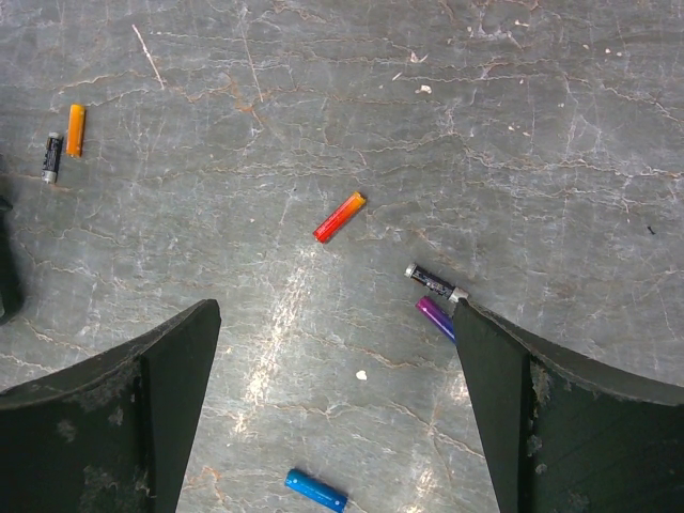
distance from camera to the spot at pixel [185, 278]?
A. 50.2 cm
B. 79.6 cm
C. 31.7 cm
C
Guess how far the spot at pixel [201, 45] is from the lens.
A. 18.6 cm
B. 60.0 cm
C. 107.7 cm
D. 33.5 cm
D
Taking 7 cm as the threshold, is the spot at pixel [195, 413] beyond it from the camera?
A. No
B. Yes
B
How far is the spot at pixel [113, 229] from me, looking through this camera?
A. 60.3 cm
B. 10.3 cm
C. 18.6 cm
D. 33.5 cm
D
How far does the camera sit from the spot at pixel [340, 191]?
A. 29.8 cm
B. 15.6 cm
A
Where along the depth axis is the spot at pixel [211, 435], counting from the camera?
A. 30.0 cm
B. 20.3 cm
A
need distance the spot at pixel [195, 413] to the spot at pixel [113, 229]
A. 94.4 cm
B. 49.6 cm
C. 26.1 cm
C
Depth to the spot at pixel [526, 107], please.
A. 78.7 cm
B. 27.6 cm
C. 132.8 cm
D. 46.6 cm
B
